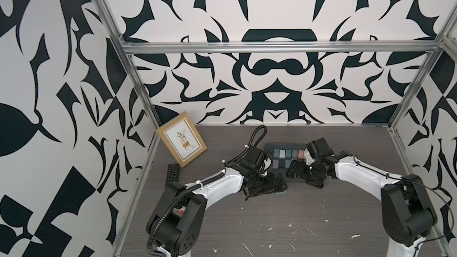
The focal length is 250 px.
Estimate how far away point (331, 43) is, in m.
0.95
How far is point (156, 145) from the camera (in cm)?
118.3
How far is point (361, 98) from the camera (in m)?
1.18
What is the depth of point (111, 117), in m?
0.90
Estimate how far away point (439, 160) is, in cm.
95.6
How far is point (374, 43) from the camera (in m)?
0.95
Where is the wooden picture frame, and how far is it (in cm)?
(182, 139), 105.2 cm
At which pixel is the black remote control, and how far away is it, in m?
(173, 169), 1.032 m
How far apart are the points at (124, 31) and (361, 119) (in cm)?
109.7
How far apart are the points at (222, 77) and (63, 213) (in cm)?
72.9
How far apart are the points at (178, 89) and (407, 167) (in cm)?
108.8
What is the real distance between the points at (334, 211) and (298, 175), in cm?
22.8
